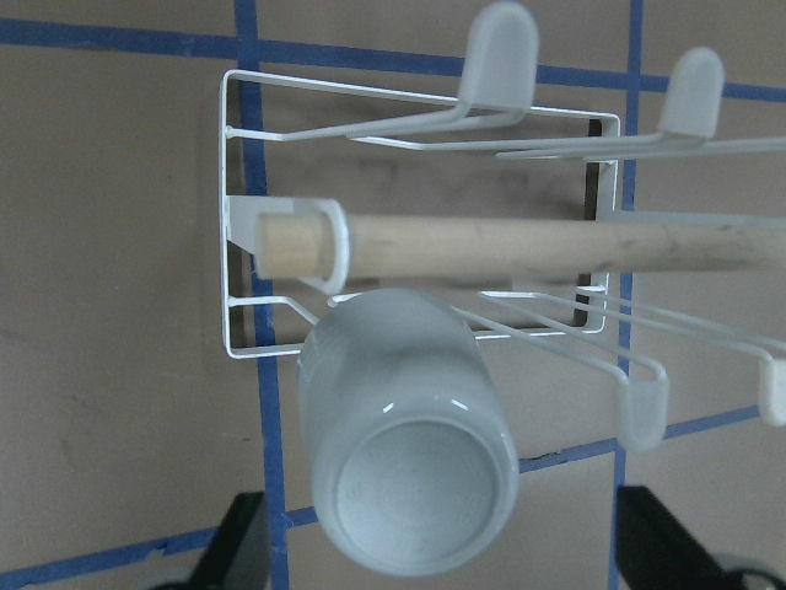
1. In the end effector's frame, where vertically is the pale grey IKEA cup compared with the gripper's line of pointing? I need it in centimeters. Return JSON. Positive means down.
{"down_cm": -2.2}
2. What is the depth value of the pale grey IKEA cup? I need it in centimeters. Return JSON.
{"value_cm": 14.9}
